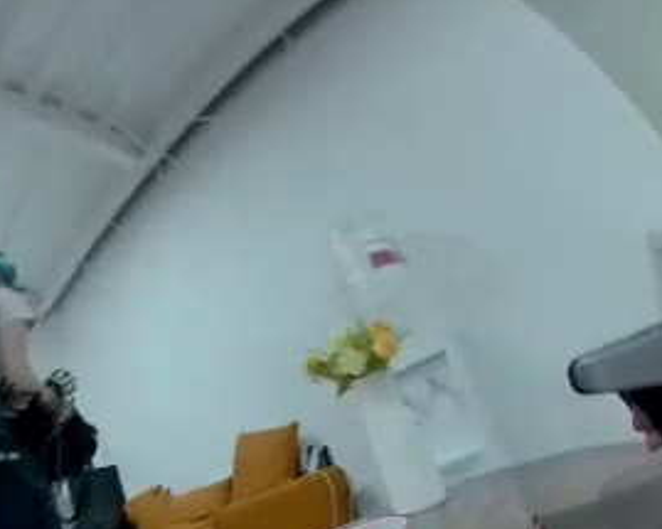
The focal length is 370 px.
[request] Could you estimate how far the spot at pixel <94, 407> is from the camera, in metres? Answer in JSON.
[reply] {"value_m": 2.399}
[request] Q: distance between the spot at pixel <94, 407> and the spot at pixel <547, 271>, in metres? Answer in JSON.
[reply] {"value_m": 3.023}
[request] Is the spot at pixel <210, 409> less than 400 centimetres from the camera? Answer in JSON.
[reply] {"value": true}
